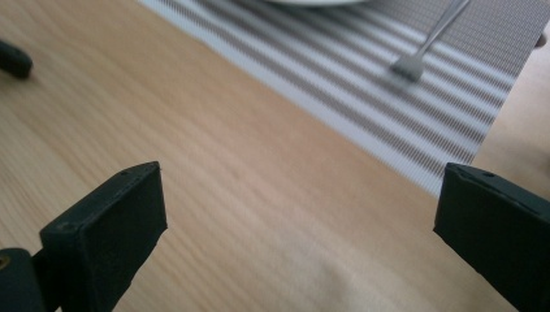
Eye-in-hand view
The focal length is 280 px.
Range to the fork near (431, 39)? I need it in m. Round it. 0.26 m
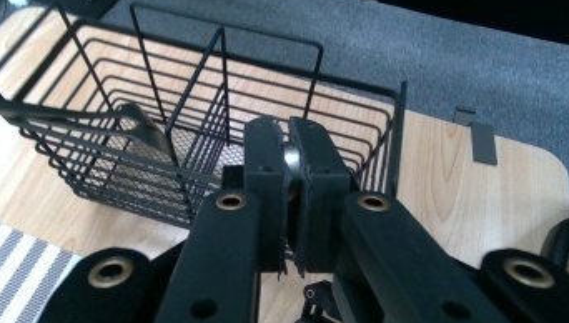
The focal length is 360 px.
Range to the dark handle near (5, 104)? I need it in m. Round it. 0.17 m
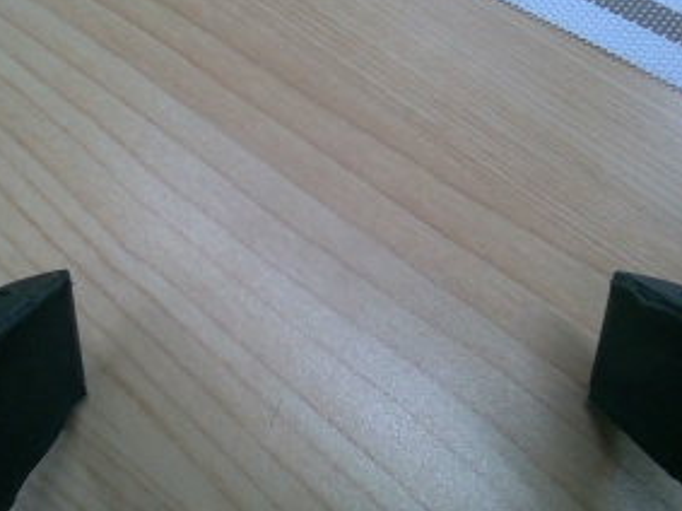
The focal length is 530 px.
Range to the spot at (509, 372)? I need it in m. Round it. 0.10 m
